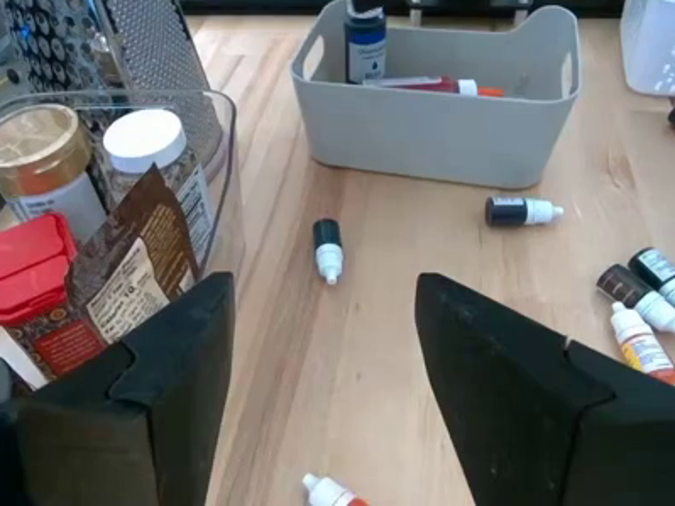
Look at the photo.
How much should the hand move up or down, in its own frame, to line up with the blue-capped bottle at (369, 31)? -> 3.8 cm up.
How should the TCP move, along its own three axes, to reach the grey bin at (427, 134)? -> 9.1 cm to the right, 2.6 cm down, 27.4 cm forward.
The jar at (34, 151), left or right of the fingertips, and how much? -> 14.6 cm to the left.
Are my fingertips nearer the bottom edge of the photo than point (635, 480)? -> No.
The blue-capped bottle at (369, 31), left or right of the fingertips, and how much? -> 6.1 cm to the right.
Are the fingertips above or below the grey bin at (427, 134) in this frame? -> Below.
